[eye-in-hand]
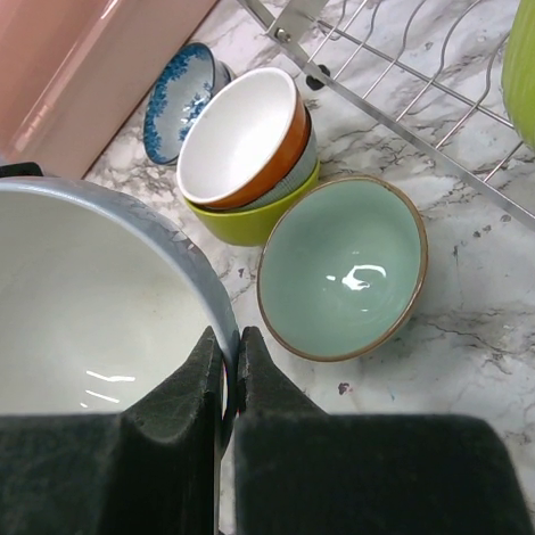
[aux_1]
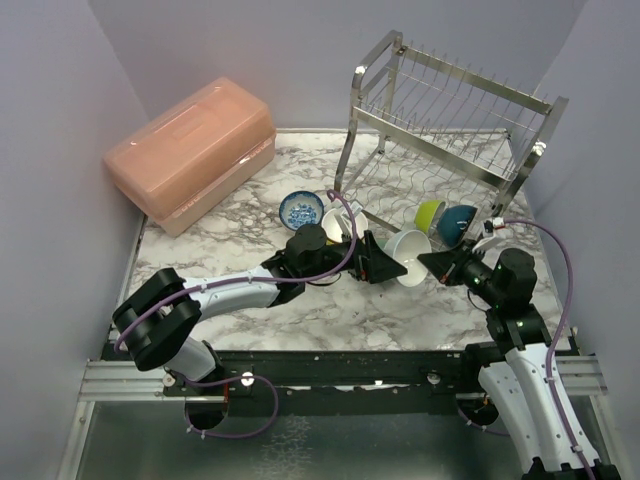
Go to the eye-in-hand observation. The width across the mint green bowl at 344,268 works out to 11.8 centimeters.
